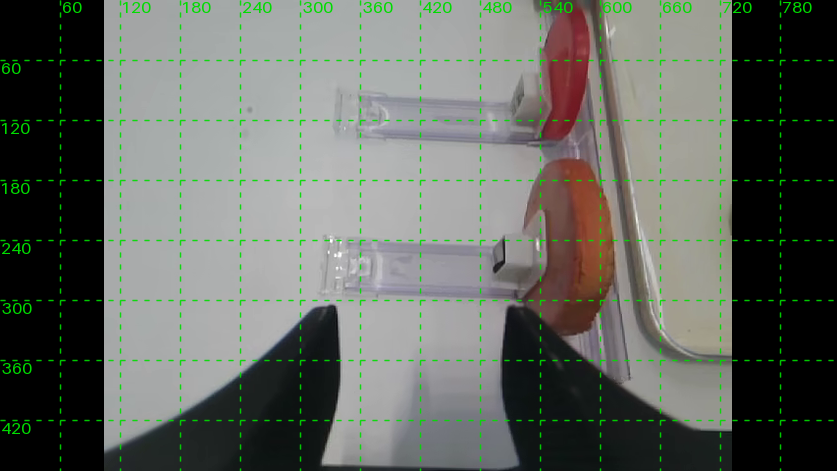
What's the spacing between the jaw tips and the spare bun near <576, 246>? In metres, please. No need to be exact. The spare bun near <576, 246> sits 0.12 meters from the gripper's fingertips.
